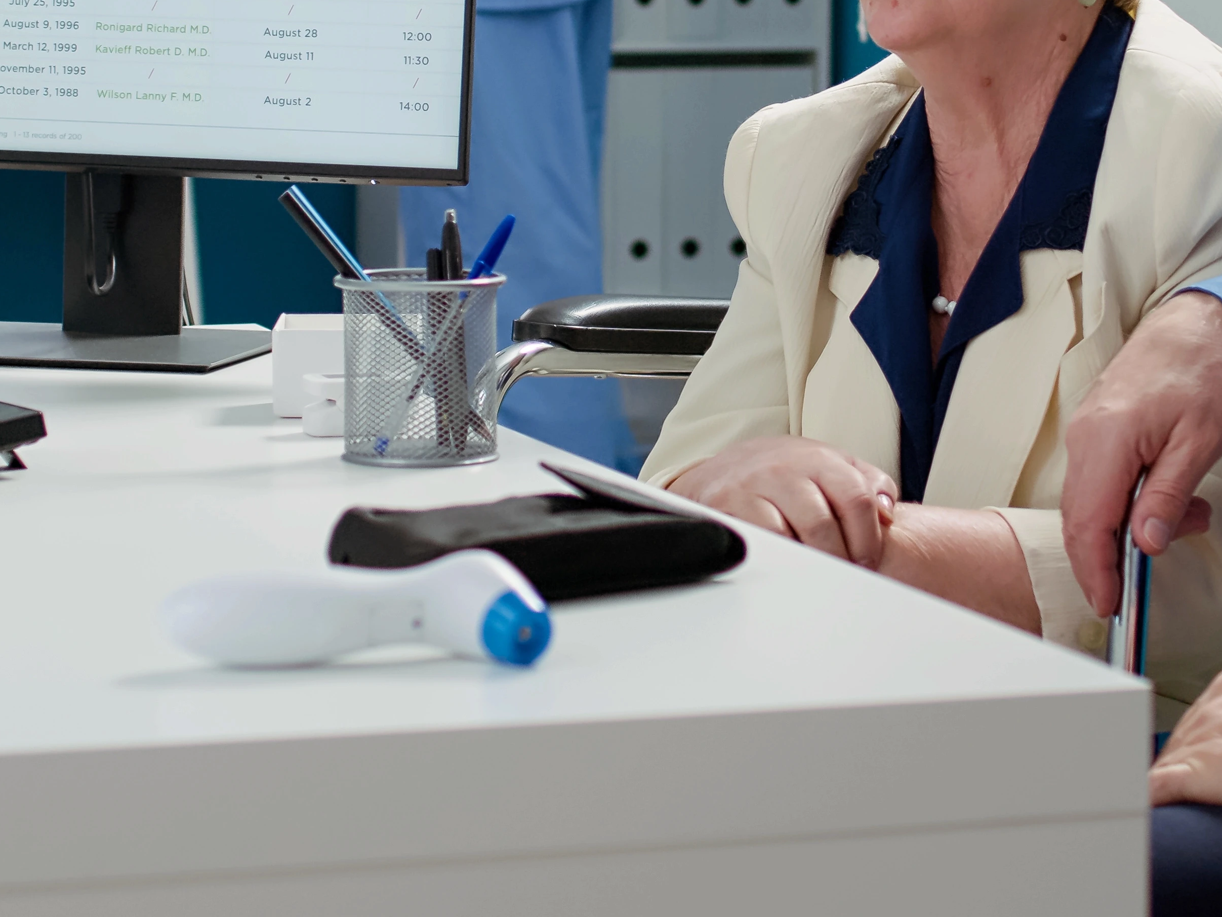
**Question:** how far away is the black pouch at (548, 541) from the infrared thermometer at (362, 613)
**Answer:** 0.12 meters

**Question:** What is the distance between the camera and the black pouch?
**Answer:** 1.31 meters

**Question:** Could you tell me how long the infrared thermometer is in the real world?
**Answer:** 0.14 meters

